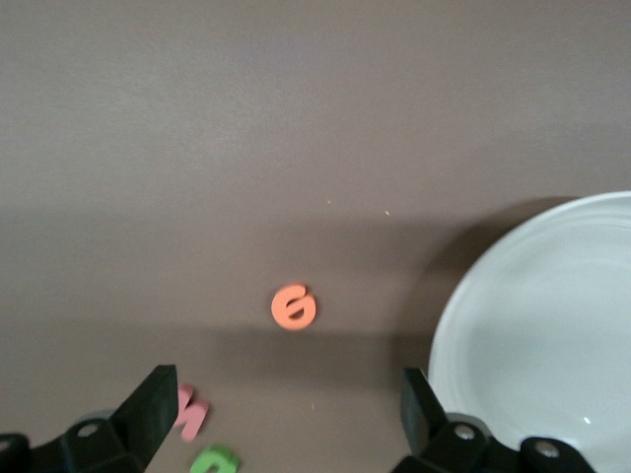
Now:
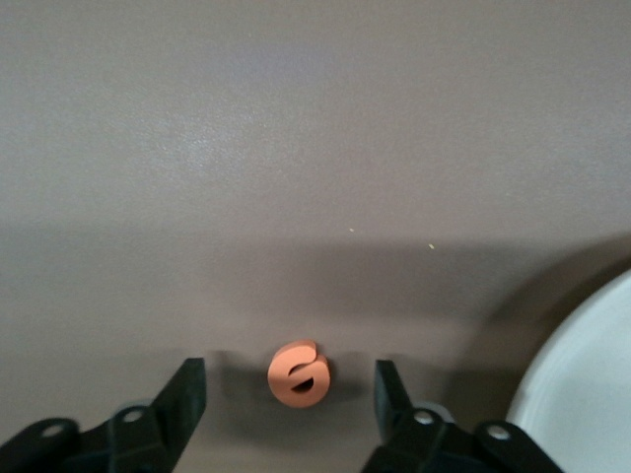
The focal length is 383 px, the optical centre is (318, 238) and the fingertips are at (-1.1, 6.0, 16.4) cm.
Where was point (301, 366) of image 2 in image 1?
[295, 300]
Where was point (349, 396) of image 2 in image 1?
[330, 321]
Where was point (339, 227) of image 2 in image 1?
[320, 200]
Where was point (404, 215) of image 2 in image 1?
[368, 190]
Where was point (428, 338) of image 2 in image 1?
[382, 286]
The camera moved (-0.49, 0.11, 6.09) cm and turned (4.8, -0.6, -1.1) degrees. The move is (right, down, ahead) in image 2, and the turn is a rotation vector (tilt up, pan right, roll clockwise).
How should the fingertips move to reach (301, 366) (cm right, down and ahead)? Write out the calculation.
In image 1: (295, 300)
Lens distortion: small
Without the rotation = (295, 300) rotated by (-4.8, 0.6, 1.1) degrees = (297, 333)
Disparity in y = 333 − 366 = -33 px
Pixels from centre = 333 − 238 = 95 px
Depth = (focal length × move down − pixels from centre × move ahead) ÷ disparity = (383 × 0.11 − 95 × 6.09) ÷ (-33) = (42.13 − 578.55) ÷ (-33) = -536.42 ÷ (-33) = 16.3 cm
Right of the camera = (x − centre x) × depth ÷ focal length = (301 − 318) × 16.3 ÷ 383 = -0.7 cm
Down from the camera = (y − centre y) × depth ÷ focal length = (366 − 238) × 16.3 ÷ 383 = 5.4 cm
From the fingertips = (right, down, depth) − fingertips = (-0.7, 5.4, 16.3) − (-1.1, 6.0, 16.4) = (0.4, -0.6, -0.1) cm
Is that point where the fingertips would close? yes
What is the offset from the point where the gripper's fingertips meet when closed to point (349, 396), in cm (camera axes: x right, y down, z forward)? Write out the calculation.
In image 1: (330, 321)
Lens distortion: small
Without the rotation = (330, 321) rotated by (-4.8, 0.6, 1.1) degrees = (332, 356)
Disparity in y = 356 − 396 = -40 px
Pixels from centre = 356 − 238 = 118 px
Depth = (focal length × move down − pixels from centre × move ahead) ÷ disparity = (383 × 0.11 − 118 × 6.09) ÷ (-40) = (42.13 − 718.62) ÷ (-40) = -676.49 ÷ (-40) = 16.9 cm
Right of the camera = (x − centre x) × depth ÷ focal length = (349 − 318) × 16.9 ÷ 383 = 1.4 cm
Down from the camera = (y − centre y) × depth ÷ focal length = (396 − 238) × 16.9 ÷ 383 = 7.0 cm
From the fingertips = (right, down, depth) − fingertips = (1.4, 7.0, 16.9) − (-1.1, 6.0, 16.4) = (2.5, 1.0, 0.5) cm
Is that point where the fingertips would close? maybe
